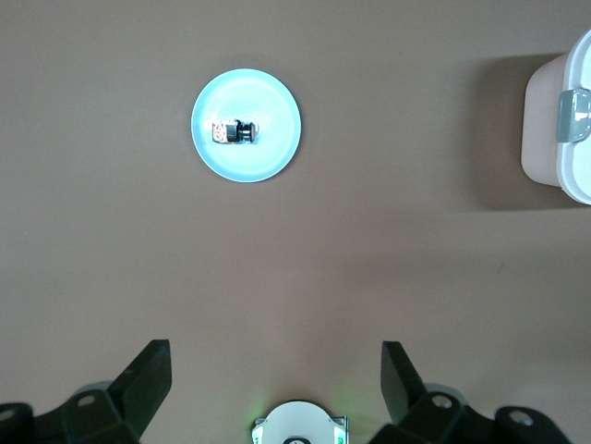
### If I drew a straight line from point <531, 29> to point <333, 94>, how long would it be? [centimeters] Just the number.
33.3

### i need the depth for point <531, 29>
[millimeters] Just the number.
575

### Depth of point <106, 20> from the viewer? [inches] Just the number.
23.3

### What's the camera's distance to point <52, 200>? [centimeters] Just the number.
65.1

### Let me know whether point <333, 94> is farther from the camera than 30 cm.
Yep

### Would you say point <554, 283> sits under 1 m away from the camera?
Yep

